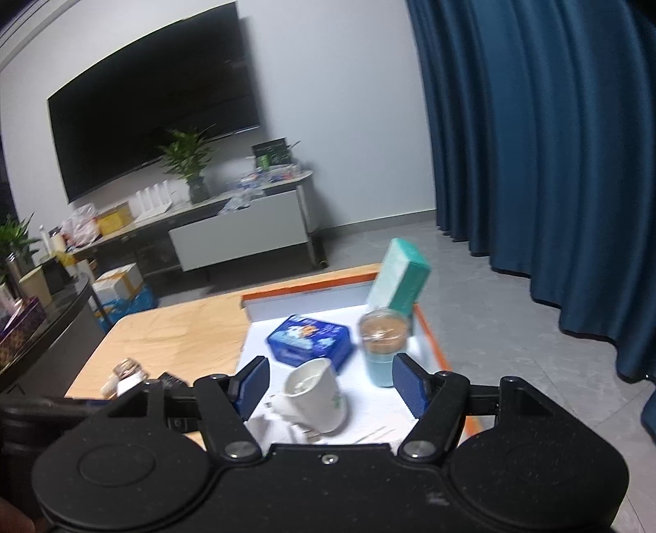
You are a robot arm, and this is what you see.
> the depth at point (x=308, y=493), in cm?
around 4 centimeters
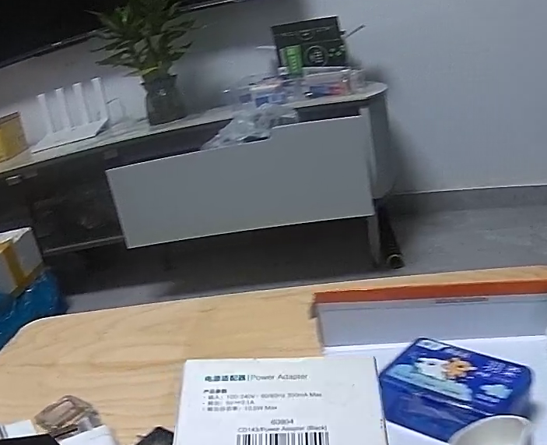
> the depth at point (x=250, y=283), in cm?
around 149 centimeters
